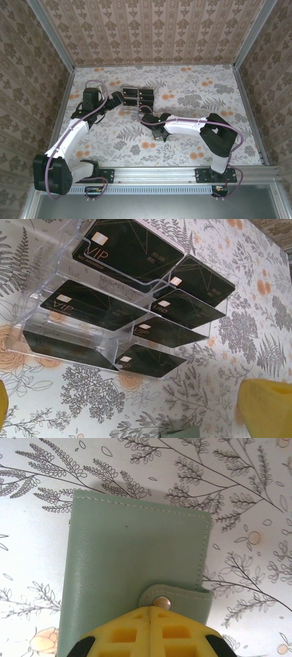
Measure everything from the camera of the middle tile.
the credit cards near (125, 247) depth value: 0.21 m
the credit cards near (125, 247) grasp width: 0.05 m
